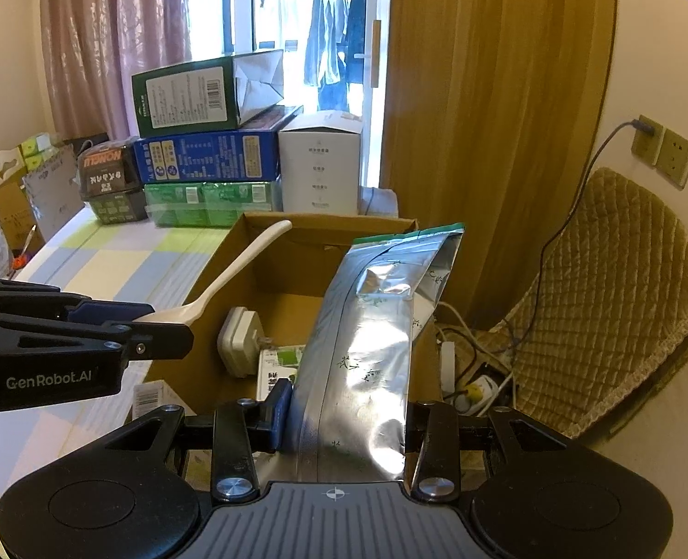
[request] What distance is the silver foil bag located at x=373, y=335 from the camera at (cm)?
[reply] 11 cm
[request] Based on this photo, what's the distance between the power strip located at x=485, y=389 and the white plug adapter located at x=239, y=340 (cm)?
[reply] 53 cm
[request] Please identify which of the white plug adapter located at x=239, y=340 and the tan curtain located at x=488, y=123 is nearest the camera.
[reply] The white plug adapter
